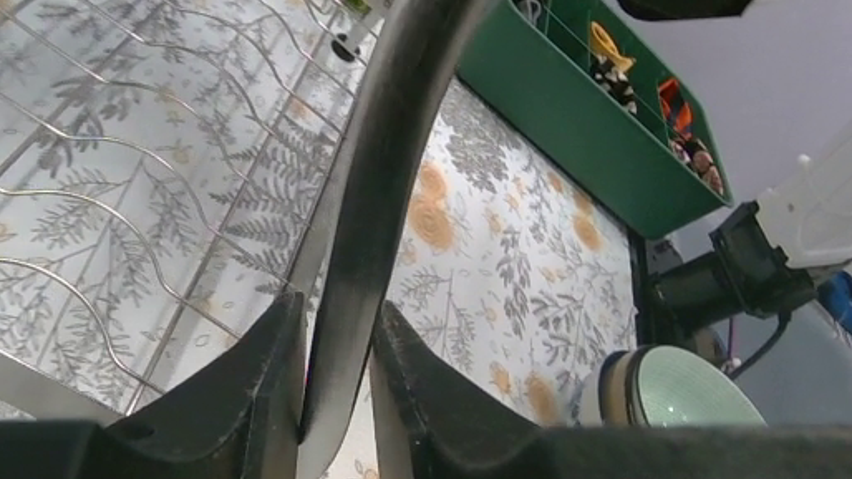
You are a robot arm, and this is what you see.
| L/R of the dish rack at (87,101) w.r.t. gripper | Left. |
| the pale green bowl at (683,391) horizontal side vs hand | Right. |
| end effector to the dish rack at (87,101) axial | 0.18 meters. |
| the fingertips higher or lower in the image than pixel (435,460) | Higher. |
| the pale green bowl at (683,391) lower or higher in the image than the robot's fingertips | Lower. |
